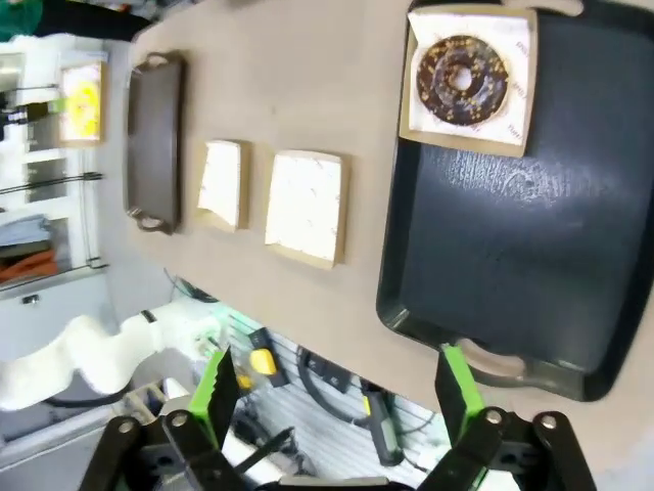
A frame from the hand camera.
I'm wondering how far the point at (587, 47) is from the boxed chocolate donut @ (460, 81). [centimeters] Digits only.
14

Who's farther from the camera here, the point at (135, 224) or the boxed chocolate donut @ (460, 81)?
point at (135, 224)

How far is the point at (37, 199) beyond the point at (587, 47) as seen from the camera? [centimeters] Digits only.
282

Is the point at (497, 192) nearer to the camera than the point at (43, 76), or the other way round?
point at (497, 192)

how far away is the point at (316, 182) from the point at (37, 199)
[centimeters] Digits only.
411

